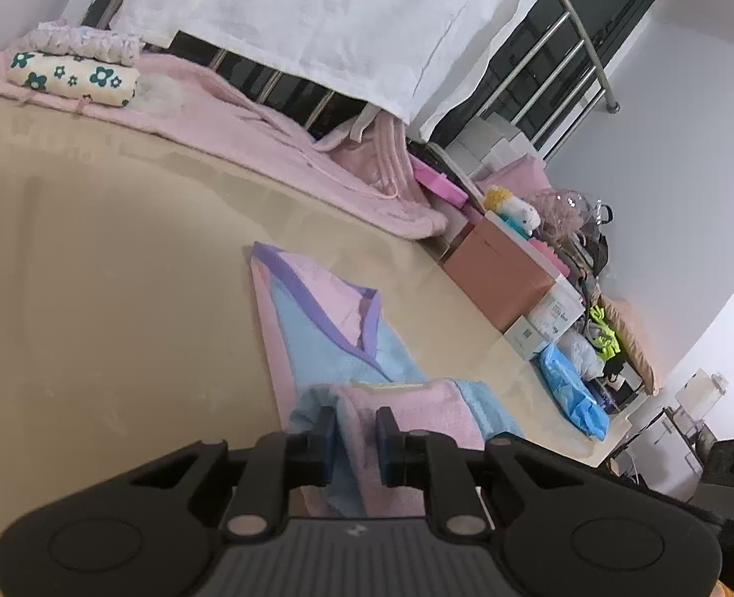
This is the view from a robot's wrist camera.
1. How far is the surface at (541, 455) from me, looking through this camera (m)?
0.08 m, roughly.
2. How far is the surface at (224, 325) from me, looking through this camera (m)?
0.20 m, roughly.
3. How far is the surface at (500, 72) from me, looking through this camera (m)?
0.85 m, roughly.
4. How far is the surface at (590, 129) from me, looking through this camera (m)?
1.10 m, roughly.
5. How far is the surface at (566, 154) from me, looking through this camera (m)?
1.14 m, roughly.
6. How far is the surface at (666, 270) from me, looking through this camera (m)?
0.87 m, roughly.
